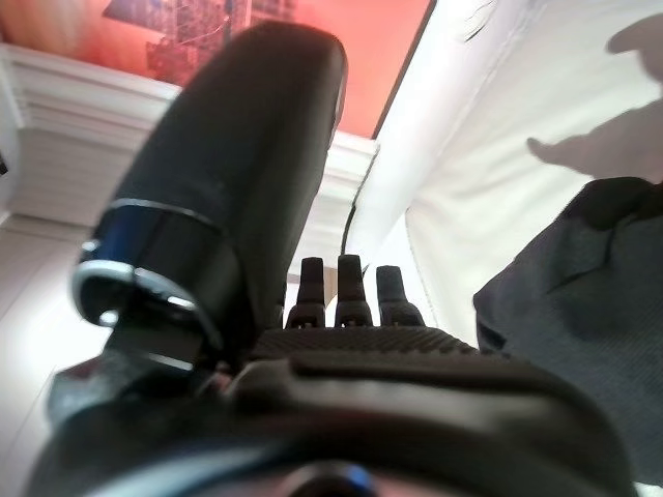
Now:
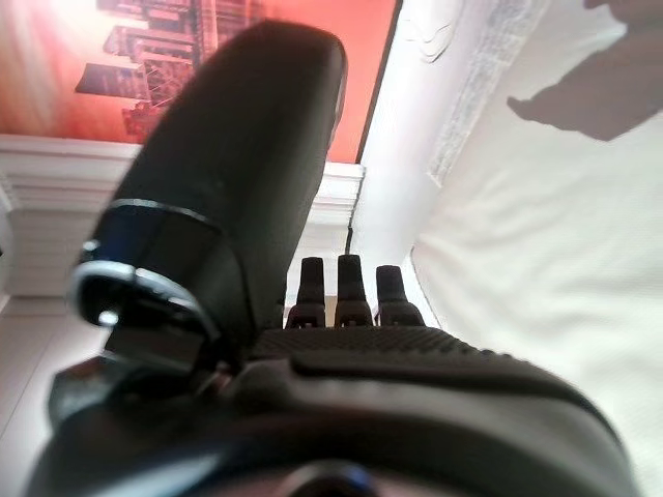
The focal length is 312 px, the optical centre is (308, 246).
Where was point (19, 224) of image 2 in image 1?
[28, 143]
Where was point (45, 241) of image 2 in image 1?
[52, 164]
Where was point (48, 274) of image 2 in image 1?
[51, 198]
